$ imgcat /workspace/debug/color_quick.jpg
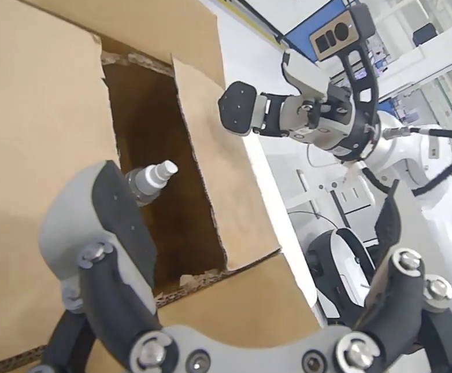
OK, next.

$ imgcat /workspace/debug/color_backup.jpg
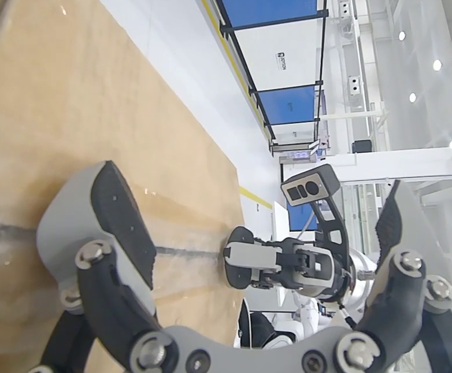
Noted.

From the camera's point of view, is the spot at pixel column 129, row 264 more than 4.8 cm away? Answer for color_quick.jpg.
Yep.
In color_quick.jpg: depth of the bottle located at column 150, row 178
28.5 cm.
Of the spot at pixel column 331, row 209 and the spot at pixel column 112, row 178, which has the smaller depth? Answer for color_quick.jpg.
The spot at pixel column 112, row 178.
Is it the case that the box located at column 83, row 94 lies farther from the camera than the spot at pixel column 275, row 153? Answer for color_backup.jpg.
Nope.
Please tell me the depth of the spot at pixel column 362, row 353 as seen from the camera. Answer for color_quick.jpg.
5.6 cm.
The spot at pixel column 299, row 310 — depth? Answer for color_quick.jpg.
30.2 cm.
